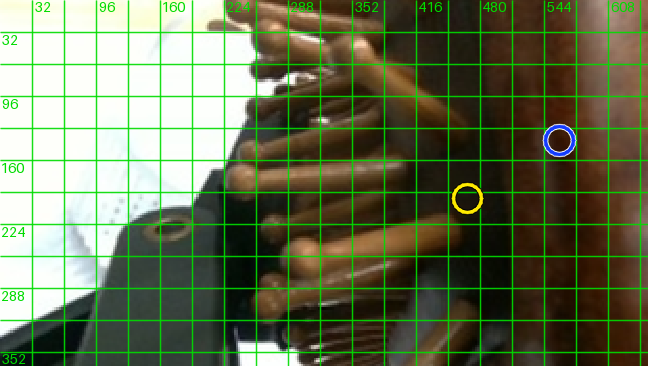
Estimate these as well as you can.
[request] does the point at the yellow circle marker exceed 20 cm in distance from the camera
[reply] no
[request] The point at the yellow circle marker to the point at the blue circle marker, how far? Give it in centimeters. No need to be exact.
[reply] 2
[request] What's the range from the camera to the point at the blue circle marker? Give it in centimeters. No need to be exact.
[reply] 5
